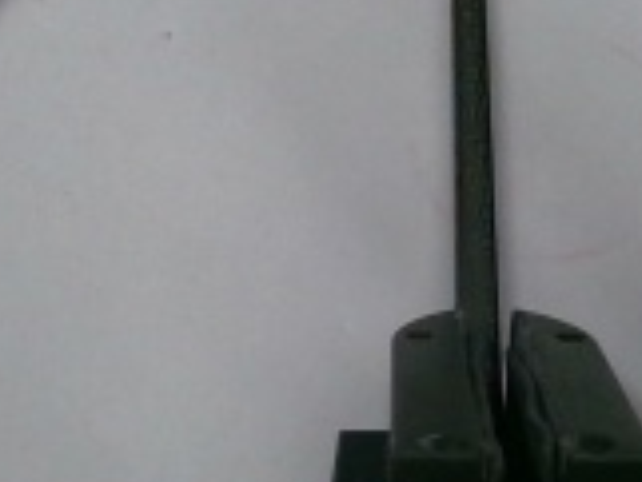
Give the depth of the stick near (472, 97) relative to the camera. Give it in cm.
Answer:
13 cm
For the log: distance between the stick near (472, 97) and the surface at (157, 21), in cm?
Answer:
5 cm
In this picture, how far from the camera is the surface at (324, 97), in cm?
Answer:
13 cm
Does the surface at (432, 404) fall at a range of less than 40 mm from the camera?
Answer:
nope
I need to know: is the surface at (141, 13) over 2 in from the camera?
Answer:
yep
